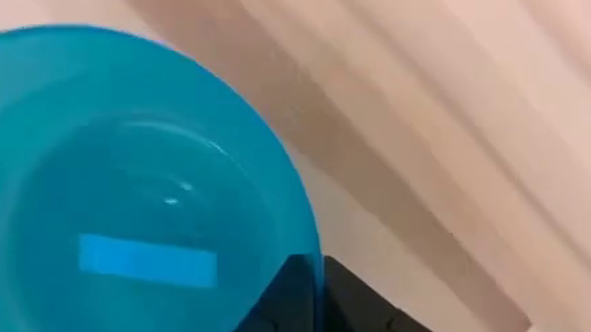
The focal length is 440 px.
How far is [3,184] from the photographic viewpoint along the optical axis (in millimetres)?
125

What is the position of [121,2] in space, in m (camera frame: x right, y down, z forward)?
(-0.056, -0.052, 0.140)

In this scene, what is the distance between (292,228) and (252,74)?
2.02 inches

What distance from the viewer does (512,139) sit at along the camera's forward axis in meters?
0.15

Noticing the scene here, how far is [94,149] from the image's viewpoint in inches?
5.14

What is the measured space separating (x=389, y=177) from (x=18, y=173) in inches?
4.55

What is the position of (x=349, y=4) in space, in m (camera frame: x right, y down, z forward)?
(0.017, -0.052, 0.144)

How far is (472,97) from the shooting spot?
0.481ft

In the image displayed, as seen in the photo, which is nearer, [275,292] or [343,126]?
[275,292]

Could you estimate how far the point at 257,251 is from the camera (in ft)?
0.45

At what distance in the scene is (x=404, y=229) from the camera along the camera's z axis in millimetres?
145

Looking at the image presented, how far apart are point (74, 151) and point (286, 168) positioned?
65 millimetres

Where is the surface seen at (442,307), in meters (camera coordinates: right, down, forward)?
(0.050, 0.048, 0.146)

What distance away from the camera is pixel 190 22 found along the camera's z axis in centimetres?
14.1

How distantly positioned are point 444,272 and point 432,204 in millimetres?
24

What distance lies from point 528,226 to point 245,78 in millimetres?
107

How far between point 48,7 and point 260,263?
10.6cm

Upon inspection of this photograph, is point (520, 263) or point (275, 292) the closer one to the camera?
point (275, 292)

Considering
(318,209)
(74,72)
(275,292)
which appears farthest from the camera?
(318,209)

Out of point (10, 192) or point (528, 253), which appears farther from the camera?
point (528, 253)

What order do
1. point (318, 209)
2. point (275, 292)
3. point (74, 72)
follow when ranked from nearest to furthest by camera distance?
point (275, 292), point (74, 72), point (318, 209)

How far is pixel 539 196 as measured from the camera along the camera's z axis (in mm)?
148

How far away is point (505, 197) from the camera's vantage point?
0.15 meters
